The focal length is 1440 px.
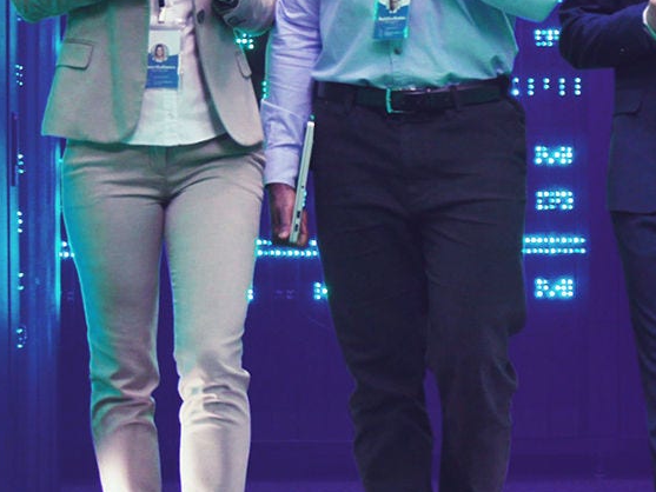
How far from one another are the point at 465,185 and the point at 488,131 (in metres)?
0.10

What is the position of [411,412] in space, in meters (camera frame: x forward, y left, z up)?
(2.69, -0.15, -0.30)

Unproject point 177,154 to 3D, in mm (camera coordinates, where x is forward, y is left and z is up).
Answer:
(2451, 256, 155)

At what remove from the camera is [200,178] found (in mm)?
2467

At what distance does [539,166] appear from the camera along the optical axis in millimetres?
4686

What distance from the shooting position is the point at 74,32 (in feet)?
8.10

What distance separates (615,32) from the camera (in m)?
2.55

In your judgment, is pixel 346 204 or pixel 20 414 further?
pixel 20 414

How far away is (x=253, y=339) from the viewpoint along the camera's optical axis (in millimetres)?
4573

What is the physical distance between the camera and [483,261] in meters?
2.55

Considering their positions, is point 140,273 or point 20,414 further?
point 20,414

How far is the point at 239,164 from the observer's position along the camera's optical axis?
8.20 feet

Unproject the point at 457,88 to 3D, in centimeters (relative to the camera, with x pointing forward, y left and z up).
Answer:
(252, -22, 27)

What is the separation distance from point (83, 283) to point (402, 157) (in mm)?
600

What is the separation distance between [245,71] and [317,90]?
16 centimetres

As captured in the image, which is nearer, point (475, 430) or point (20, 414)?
point (475, 430)

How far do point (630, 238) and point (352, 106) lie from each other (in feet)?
1.74

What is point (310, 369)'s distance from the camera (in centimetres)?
461

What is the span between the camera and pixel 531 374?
469cm

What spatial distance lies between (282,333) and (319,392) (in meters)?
0.22

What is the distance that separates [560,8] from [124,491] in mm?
1177
